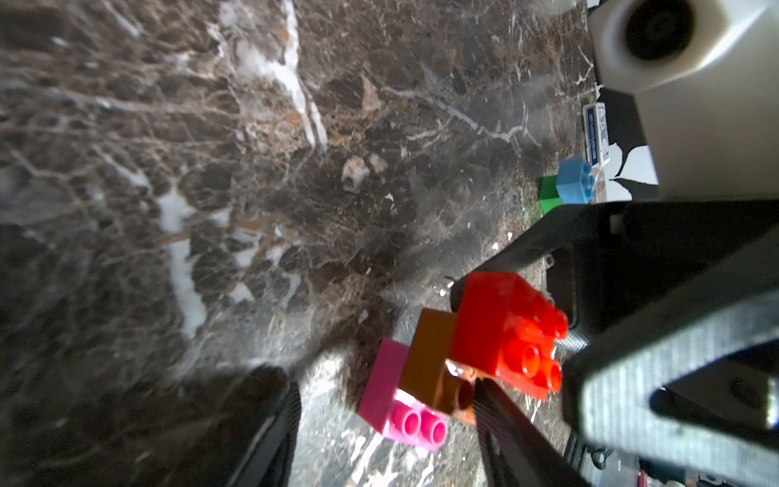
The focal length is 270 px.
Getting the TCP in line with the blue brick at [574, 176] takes 0.177 m right and 0.021 m up.
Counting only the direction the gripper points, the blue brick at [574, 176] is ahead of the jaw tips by 0.184 m.
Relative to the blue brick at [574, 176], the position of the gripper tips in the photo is lower.
